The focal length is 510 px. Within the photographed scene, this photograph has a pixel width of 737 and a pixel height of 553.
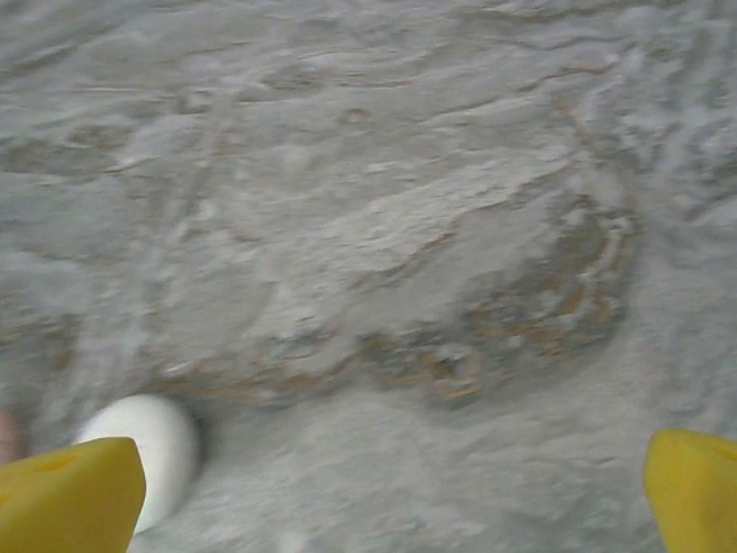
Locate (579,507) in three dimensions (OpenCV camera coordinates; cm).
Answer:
(6.6, 7.2, 15.8)

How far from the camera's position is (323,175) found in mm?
245

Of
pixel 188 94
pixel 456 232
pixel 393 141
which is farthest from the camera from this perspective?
pixel 188 94

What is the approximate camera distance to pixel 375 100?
257 mm

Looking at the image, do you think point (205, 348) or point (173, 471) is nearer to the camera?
point (173, 471)

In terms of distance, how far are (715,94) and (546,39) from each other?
0.261 feet

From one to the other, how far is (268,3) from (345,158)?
147mm

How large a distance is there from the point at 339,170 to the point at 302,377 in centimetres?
9.9

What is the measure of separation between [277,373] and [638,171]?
0.166m

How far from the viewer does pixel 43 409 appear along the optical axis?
0.235 metres

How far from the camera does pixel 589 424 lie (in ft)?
0.546

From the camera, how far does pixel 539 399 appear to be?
0.573ft

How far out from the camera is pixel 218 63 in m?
0.307

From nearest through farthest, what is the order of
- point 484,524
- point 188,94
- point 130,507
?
point 130,507 < point 484,524 < point 188,94

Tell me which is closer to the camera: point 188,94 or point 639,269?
point 639,269

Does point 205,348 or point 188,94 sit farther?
point 188,94

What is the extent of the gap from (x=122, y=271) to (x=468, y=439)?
186 mm

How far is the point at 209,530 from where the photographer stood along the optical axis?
0.190 meters

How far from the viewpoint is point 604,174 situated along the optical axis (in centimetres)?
20.2

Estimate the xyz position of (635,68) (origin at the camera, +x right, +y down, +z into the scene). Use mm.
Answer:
(119, -93, 219)

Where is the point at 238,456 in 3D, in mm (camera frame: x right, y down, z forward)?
(-50, 69, 198)

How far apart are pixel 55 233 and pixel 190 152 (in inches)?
3.40

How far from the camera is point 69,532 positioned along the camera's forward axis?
78mm
